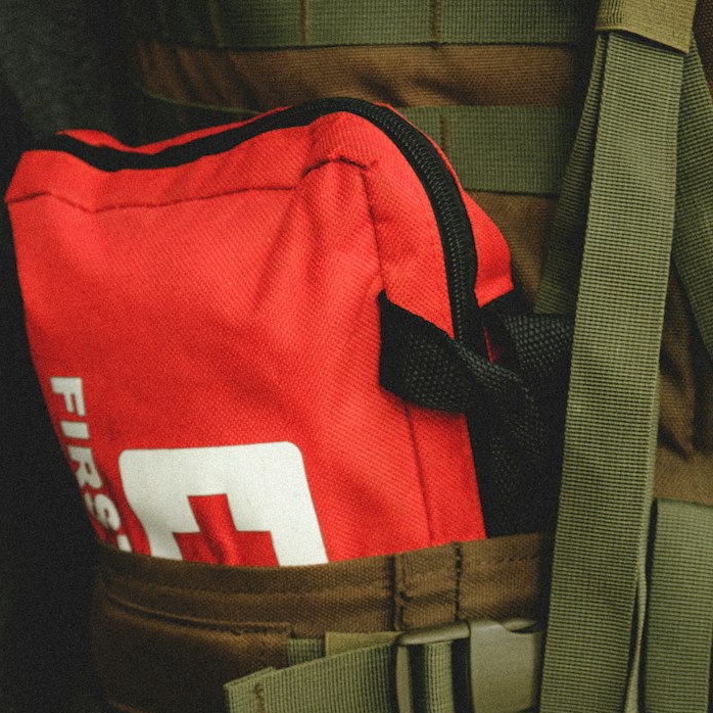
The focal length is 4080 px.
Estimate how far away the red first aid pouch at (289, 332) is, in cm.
129.7
